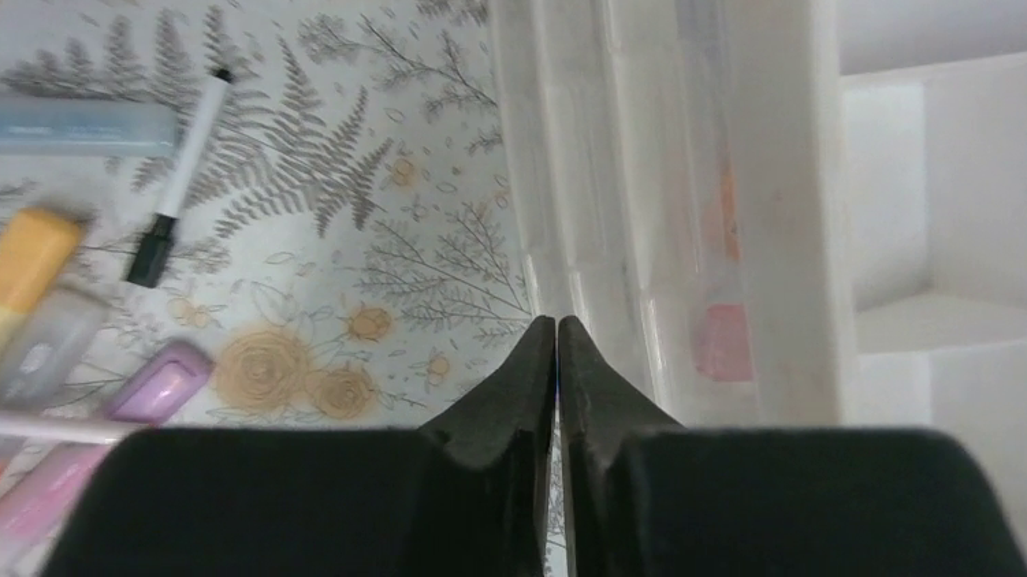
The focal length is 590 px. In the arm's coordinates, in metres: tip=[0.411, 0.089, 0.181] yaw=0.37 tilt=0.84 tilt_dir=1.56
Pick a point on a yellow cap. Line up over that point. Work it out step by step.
Yellow cap: at (32, 249)
Where the gripper would land: (428, 253)
Offset right in the image: about -0.164 m
Offset up in the image: about 0.011 m
Image right, in the arm's axes = (cos(yaw), sin(yaw)) = (cos(0.37), sin(0.37)) = (0.932, 0.362)
Image up, in the arm's axes = (-sin(yaw), cos(yaw)) = (-0.362, 0.932)
Move = offset right * image right + offset up * image up = -0.164 * (0.932, 0.362) + 0.011 * (-0.362, 0.932) = (-0.157, -0.049) m
Target = tip + move = (0.411, 0.089) + (-0.157, -0.049) = (0.254, 0.040) m
Length of the move = sqrt((-0.157)^2 + (-0.049)^2) = 0.164 m
Lined up already (within 0.02 m)? 0.164 >= 0.02, so no
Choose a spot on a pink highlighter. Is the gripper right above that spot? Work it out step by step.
Pink highlighter: at (32, 507)
Where the gripper would land: (428, 253)
Offset right in the image: about -0.175 m
Offset up in the image: about -0.102 m
Image right, in the arm's axes = (cos(yaw), sin(yaw)) = (cos(0.37), sin(0.37)) = (0.932, 0.362)
Image up, in the arm's axes = (-sin(yaw), cos(yaw)) = (-0.362, 0.932)
Move = offset right * image right + offset up * image up = -0.175 * (0.932, 0.362) + (-0.102) * (-0.362, 0.932) = (-0.126, -0.158) m
Target = tip + move = (0.411, 0.089) + (-0.126, -0.158) = (0.285, -0.069) m
Length of the move = sqrt((-0.126)^2 + (-0.158)^2) = 0.202 m
Lined up (within 0.02 m)? 0.202 >= 0.02, so no
